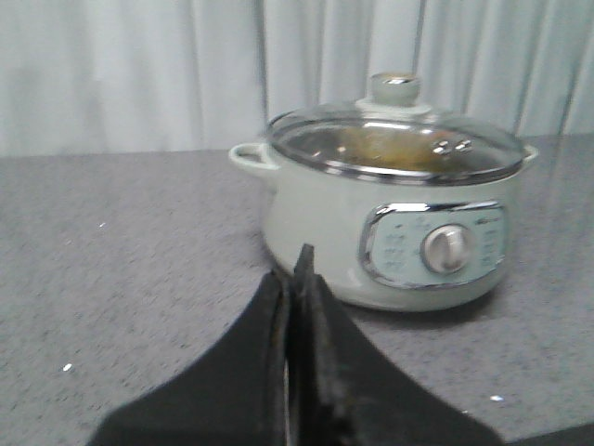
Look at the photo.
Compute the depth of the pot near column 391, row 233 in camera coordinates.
13.5 inches
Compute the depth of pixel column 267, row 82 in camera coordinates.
31.3 inches
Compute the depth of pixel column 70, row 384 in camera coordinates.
12.8 inches
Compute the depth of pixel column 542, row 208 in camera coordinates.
24.4 inches
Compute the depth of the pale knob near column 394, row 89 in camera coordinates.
16.0 inches
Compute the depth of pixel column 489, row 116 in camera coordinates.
37.4 inches
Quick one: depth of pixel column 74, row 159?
29.5 inches
